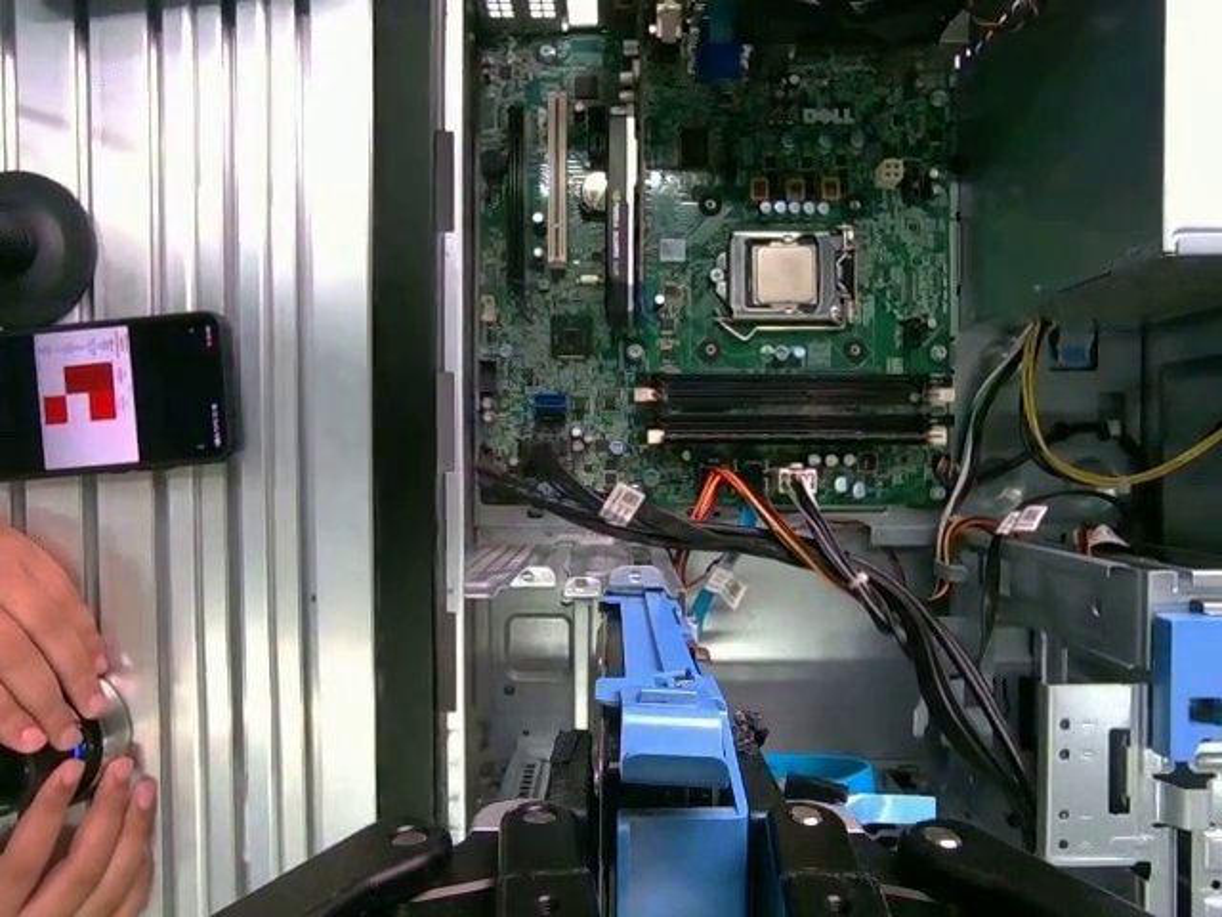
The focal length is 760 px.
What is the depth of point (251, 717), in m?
0.410
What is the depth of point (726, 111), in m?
0.387
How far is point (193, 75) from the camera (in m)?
0.403
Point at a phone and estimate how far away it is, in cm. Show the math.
Position in the image: (100, 396)
Edge pixels: (107, 322), (121, 471)
Size in the image = sqrt((121 - 107)^2 + (471 - 322)^2) = 150 px
Physical size ≈ 7.8 cm
Distance from the camera = focal length * physical size / size in the image = 760 * 7.8 / 150 = 39.5 cm
